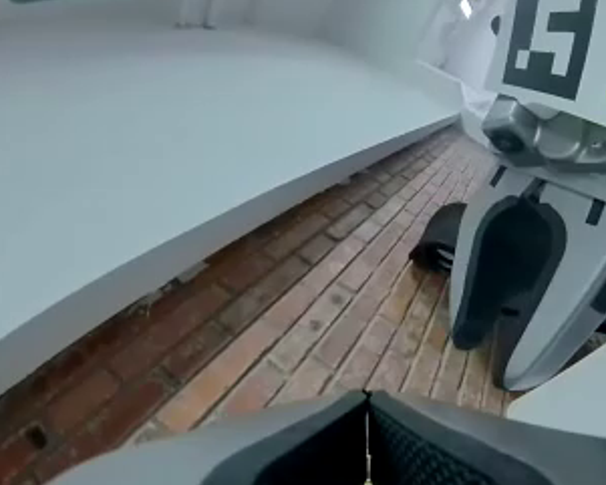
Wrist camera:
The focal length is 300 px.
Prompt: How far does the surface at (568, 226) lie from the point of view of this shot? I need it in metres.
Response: 0.104

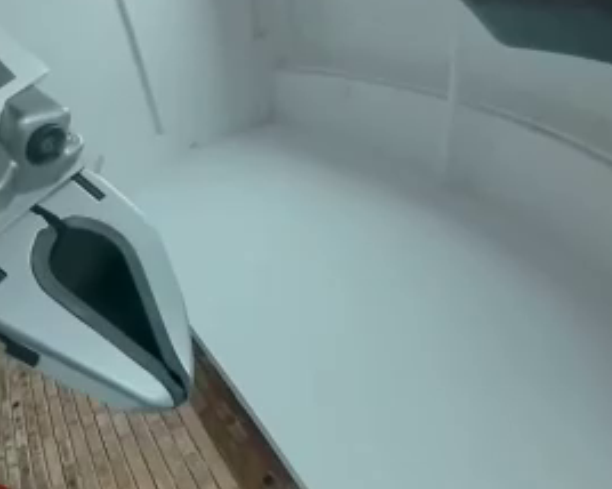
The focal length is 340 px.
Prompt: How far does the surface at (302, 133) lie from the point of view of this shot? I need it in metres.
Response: 2.829

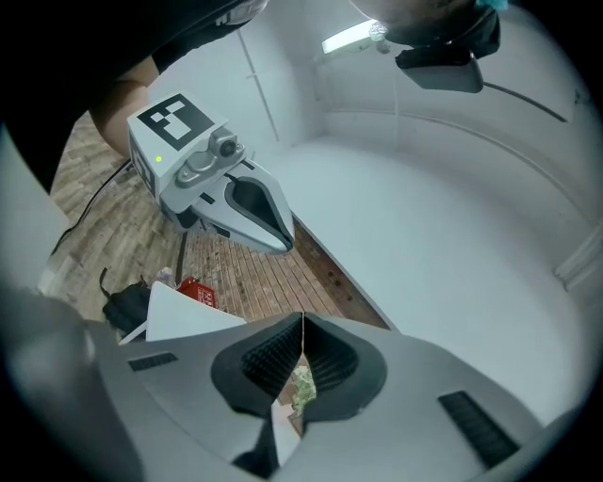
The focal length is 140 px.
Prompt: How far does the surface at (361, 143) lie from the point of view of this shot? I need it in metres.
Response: 1.754

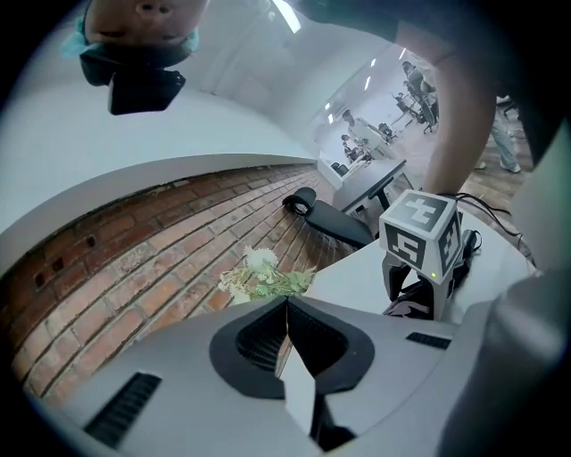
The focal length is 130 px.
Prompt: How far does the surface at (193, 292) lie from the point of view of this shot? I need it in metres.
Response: 0.287

